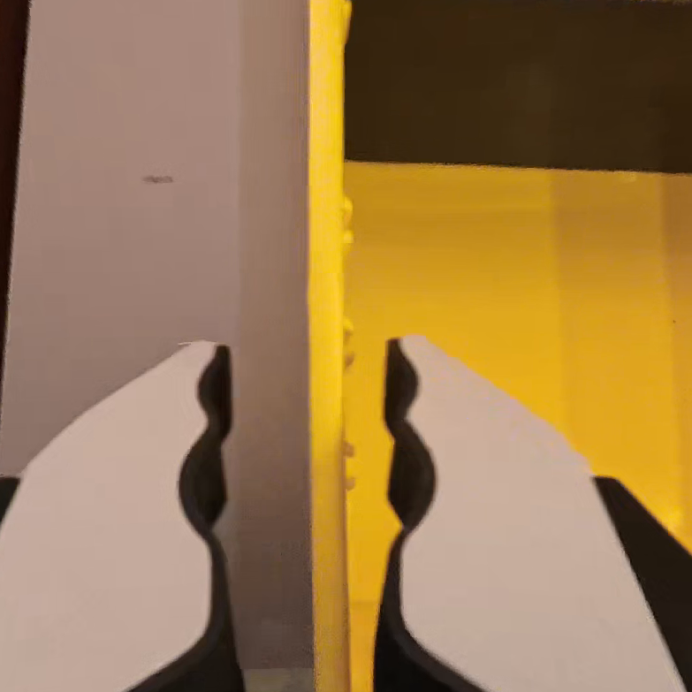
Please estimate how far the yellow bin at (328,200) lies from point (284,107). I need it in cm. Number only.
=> 11.1
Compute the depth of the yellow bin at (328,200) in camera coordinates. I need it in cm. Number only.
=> 12.5
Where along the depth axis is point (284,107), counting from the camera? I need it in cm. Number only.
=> 22.4
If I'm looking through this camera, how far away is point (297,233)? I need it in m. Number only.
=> 0.217
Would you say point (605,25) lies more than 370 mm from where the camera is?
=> No.
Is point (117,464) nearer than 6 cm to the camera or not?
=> No.
